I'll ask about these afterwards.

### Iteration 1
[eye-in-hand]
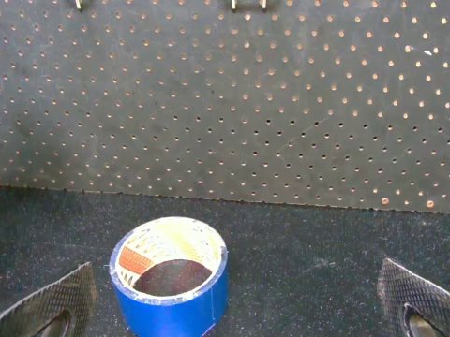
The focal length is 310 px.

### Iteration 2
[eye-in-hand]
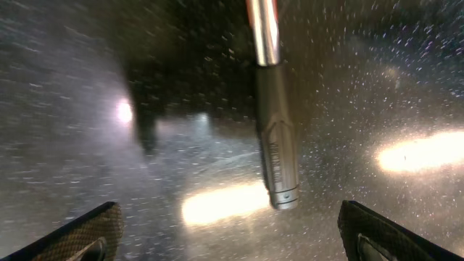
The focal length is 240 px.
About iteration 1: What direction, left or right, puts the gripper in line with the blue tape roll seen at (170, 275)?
The answer is left.
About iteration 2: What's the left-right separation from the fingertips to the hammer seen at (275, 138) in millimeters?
Roughly 23 mm to the right for the hammer seen at (275, 138).
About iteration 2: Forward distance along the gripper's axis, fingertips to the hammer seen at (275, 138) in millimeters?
Close to 39 mm.
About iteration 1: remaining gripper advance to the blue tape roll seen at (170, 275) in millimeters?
Around 130 mm forward.
